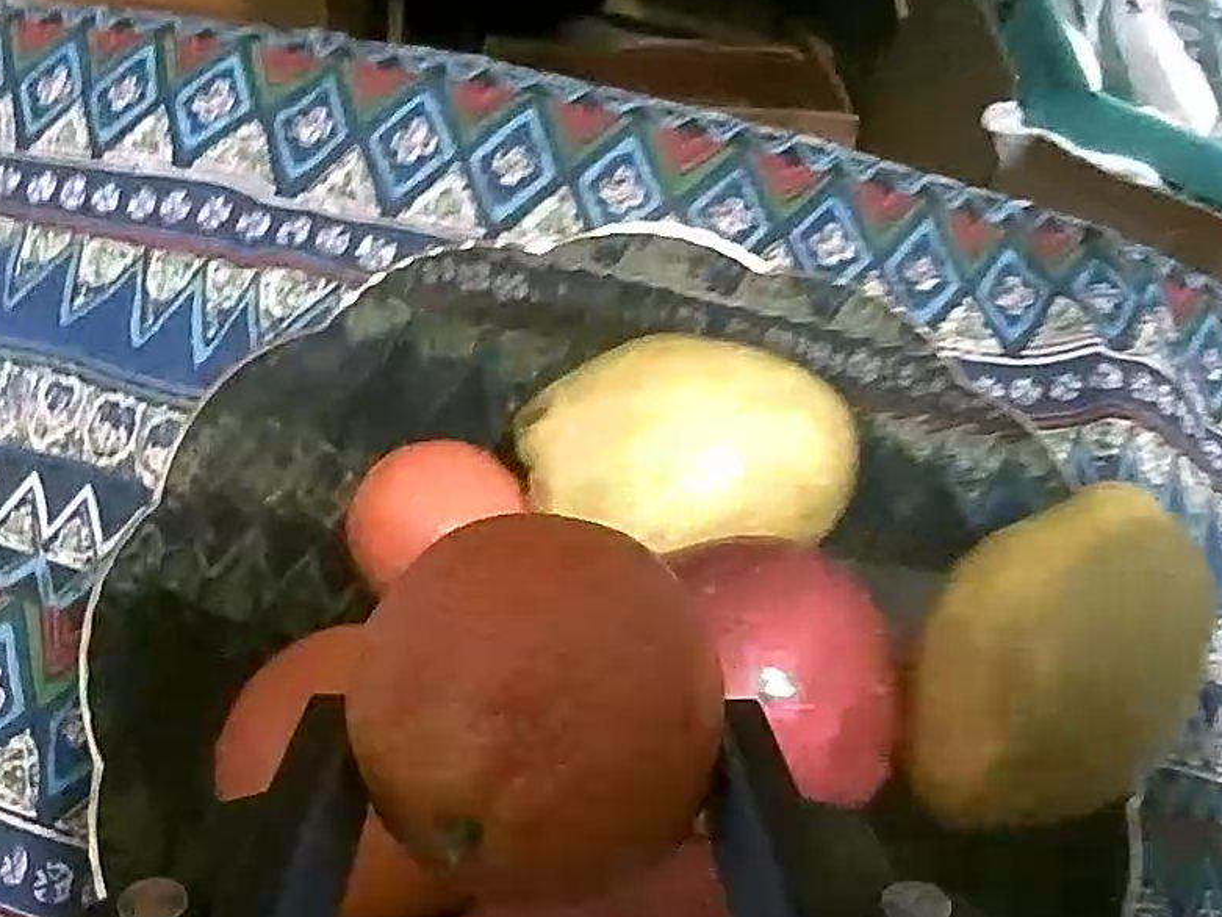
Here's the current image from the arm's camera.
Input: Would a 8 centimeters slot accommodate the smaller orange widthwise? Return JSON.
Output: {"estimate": true}
